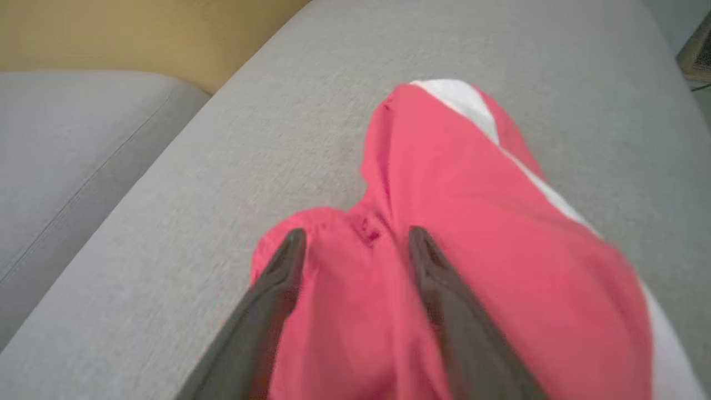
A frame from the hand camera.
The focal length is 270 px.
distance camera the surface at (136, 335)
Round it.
about 6 in
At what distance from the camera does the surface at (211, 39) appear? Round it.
about 16 in
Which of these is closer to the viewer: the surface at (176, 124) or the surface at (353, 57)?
the surface at (353, 57)
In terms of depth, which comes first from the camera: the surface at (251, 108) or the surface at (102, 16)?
the surface at (251, 108)
